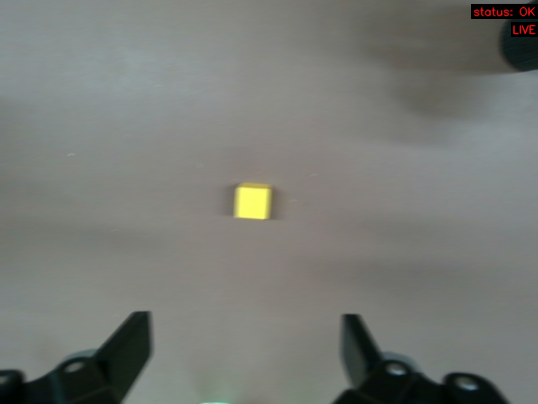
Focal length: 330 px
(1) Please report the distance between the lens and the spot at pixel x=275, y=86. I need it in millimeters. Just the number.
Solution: 519
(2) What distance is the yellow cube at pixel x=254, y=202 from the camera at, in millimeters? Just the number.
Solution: 511
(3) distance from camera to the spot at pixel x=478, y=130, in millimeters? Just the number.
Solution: 527
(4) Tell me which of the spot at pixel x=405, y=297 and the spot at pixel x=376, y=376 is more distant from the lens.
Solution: spot at pixel x=405, y=297
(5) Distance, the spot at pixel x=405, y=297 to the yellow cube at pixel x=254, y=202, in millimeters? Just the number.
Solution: 336
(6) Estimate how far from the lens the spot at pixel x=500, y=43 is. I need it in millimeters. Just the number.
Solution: 495
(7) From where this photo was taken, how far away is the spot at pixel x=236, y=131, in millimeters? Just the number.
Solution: 536
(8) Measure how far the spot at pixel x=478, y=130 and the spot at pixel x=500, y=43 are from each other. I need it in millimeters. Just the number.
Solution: 131
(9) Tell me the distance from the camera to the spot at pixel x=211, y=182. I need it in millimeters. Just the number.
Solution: 556
